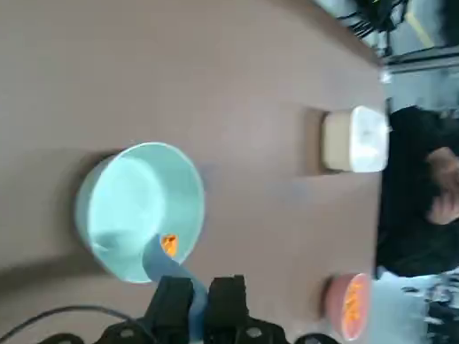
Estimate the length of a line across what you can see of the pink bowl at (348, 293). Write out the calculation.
Actual span ≈ 13.2 cm
Edge pixels: (347, 274), (347, 340)
Apparent span = 340 - 274 = 66 px
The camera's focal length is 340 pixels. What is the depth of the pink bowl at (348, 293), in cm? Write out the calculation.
Distance from the camera = focal length · actual span / apparent span = 340 · 13.2 / 66 = 68.0 cm
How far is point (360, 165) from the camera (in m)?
0.62
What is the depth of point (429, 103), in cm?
519.8
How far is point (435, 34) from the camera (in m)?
5.14
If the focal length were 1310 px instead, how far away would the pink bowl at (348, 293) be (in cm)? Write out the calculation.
Distance from the camera = focal length · actual span / apparent span = 1310 · 13.2 / 66 = 262.0 cm
